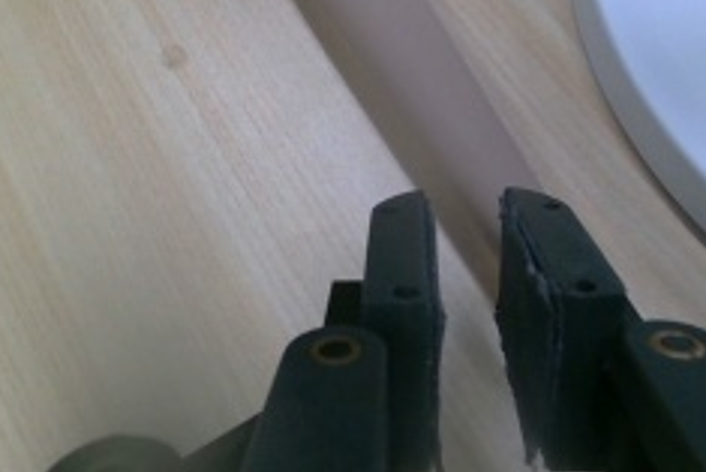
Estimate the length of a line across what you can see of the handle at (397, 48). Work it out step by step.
True size ≈ 2.7 cm
Endpoints: (345, 80), (441, 23)
Size in the image = √((441 - 345)² + (80 - 23)²) = 112 px
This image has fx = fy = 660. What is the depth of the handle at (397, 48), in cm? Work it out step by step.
Distance = focal length × true size / size in the image = 660 × 2.7 / 112 = 15.9 cm
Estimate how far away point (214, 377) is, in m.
0.12
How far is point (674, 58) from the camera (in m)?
0.14
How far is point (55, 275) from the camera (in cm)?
12.9
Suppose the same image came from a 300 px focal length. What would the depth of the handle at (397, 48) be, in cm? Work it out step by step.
Distance = focal length × true size / size in the image = 300 × 2.7 / 112 = 7.2 cm
